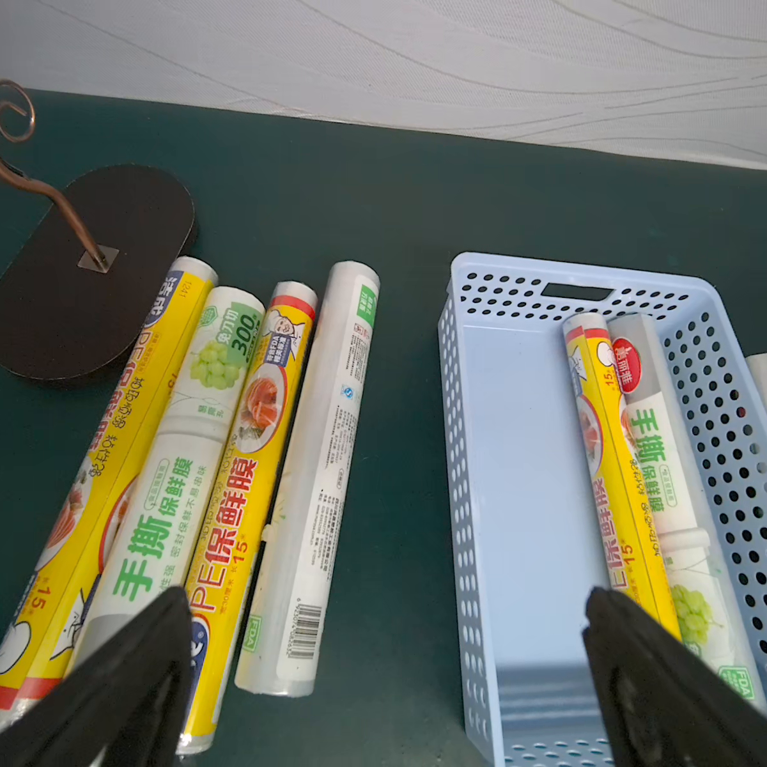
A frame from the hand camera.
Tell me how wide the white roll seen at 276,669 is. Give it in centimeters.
4.6
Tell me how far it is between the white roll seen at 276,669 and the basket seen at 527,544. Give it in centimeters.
20.5
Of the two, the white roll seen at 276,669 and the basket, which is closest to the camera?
white roll
